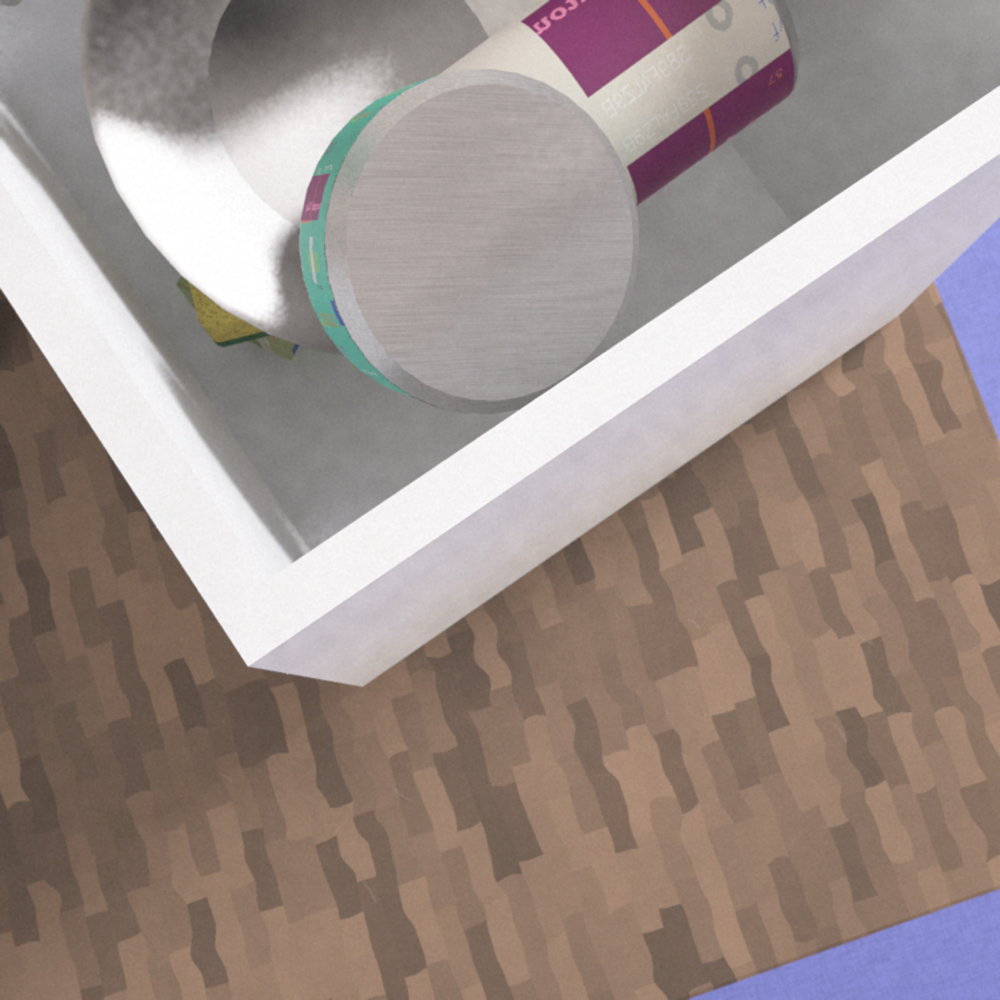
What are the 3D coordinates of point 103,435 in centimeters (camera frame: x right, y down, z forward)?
(-8.3, -1.4, 25.4)

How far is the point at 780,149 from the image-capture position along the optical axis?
46.4cm

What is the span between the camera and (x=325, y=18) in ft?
1.287

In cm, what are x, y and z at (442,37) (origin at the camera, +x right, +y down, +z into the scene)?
(-1.9, -15.5, 40.6)

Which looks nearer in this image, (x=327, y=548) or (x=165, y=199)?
(x=327, y=548)

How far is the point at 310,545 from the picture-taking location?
1.537ft

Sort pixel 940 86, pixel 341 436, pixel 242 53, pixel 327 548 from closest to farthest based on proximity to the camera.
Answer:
pixel 327 548, pixel 940 86, pixel 242 53, pixel 341 436

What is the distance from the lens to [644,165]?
35.0 centimetres

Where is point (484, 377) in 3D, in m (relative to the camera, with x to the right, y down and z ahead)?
(-0.004, -0.031, 0.306)

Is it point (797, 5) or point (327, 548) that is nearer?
point (327, 548)

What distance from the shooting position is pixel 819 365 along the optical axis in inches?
18.29

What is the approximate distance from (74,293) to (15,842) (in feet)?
0.898

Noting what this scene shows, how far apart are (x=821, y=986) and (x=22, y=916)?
0.988 m

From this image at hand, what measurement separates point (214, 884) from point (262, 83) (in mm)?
285

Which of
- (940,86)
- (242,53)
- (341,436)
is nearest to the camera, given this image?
(940,86)

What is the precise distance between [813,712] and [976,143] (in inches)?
9.96

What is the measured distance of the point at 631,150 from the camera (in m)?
0.344

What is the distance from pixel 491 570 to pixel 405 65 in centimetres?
17.1

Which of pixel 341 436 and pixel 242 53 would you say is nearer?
pixel 242 53

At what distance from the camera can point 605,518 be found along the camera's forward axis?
47.4cm

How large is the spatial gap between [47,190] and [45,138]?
0.135m

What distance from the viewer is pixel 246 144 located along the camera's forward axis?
1.261ft

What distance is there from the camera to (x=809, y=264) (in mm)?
261
